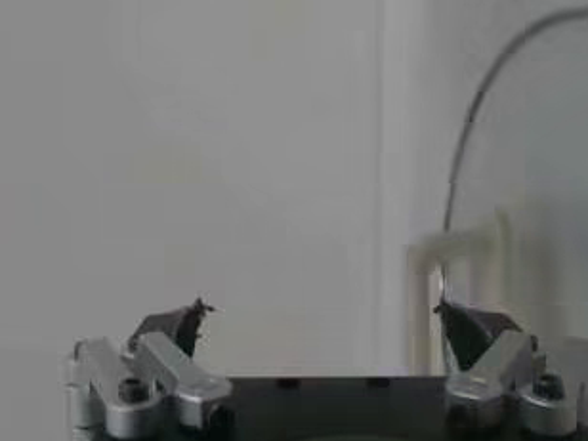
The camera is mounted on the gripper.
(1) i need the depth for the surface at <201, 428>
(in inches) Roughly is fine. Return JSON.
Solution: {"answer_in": 6}
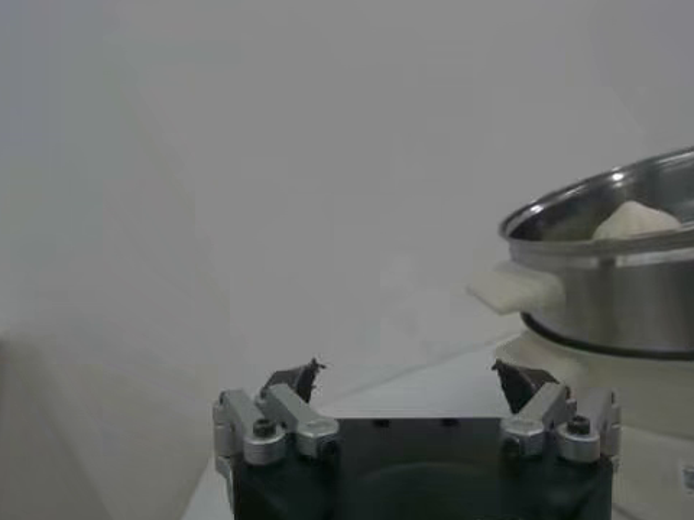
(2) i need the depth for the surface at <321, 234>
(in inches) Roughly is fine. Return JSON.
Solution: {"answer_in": 26}
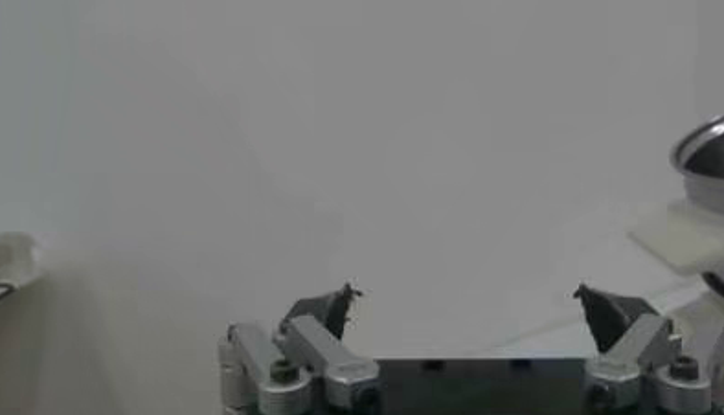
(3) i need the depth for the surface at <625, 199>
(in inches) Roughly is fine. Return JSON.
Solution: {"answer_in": 26}
